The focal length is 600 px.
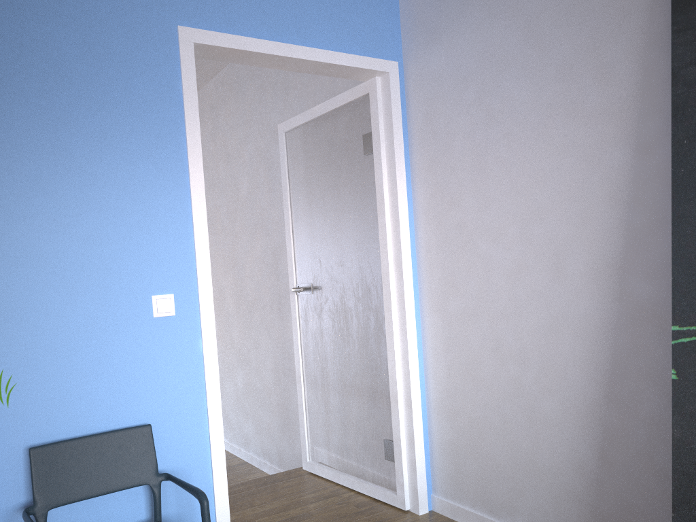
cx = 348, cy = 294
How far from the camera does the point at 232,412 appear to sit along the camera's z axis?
5.07 metres

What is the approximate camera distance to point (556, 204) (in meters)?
2.17

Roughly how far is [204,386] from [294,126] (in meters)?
1.74

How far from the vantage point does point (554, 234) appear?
2.18m

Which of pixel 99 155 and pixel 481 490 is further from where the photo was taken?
pixel 481 490

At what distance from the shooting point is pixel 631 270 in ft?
6.37

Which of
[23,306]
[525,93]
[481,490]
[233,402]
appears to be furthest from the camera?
[233,402]

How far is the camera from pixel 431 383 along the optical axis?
9.30ft

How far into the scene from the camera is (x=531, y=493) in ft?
7.76

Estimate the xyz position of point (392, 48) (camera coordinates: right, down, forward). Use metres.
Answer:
(0.21, -1.14, 2.80)

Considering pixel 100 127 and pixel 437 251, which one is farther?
pixel 437 251

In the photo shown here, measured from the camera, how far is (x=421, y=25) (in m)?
2.71

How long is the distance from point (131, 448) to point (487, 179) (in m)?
1.69

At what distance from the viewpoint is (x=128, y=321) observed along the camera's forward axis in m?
2.15

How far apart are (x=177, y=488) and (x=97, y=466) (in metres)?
0.33

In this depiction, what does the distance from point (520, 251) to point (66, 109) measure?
1711mm

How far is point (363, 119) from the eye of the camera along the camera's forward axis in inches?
115

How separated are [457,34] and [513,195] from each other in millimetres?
754

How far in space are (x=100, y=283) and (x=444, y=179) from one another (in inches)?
58.2

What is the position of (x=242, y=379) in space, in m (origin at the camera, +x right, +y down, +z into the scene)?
(-0.85, 0.69, 4.82)

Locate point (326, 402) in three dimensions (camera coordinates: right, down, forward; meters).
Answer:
(-0.12, 0.61, 3.38)

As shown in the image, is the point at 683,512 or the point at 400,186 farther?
the point at 400,186

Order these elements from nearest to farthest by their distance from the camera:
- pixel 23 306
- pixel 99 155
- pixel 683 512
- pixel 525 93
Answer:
pixel 683 512
pixel 23 306
pixel 99 155
pixel 525 93
